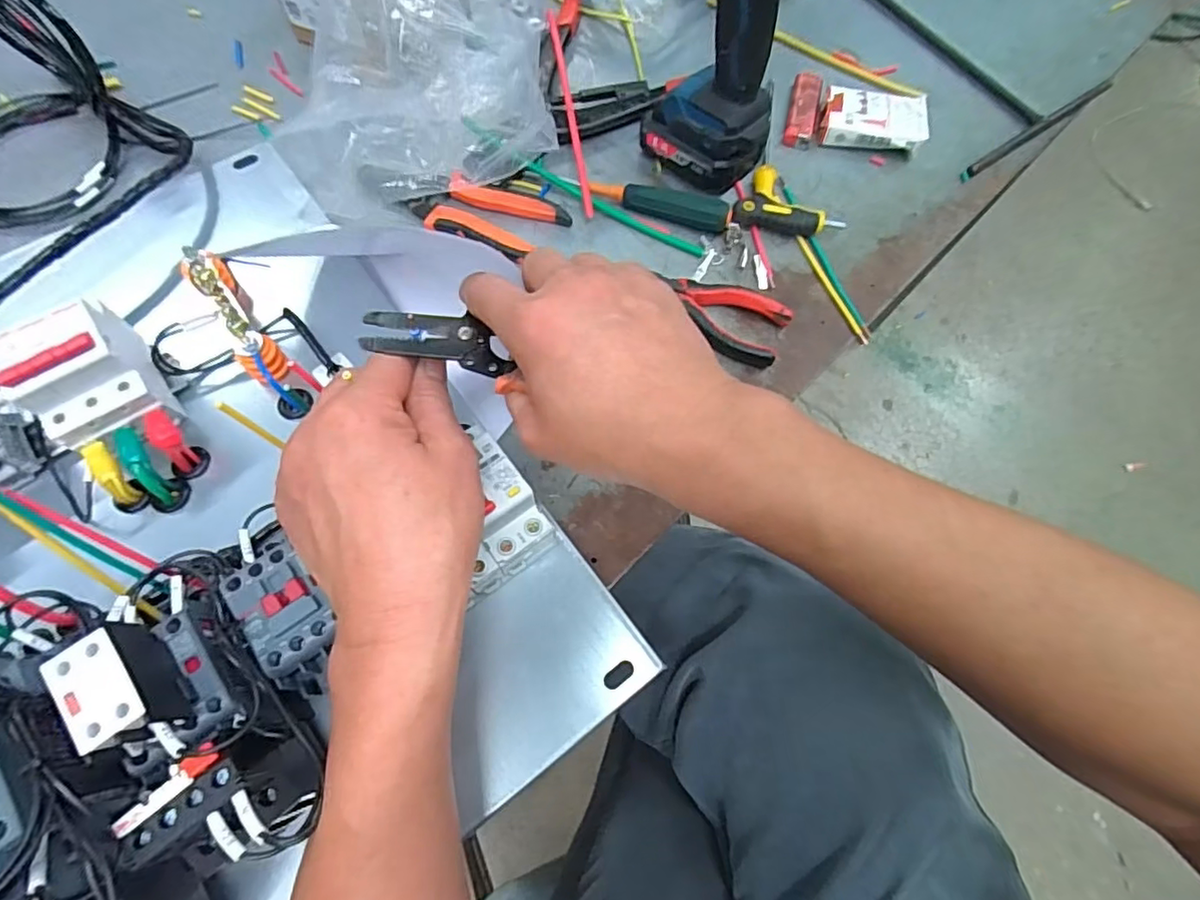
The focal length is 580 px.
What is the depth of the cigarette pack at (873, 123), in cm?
51.3
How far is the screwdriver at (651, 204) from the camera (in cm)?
46.9
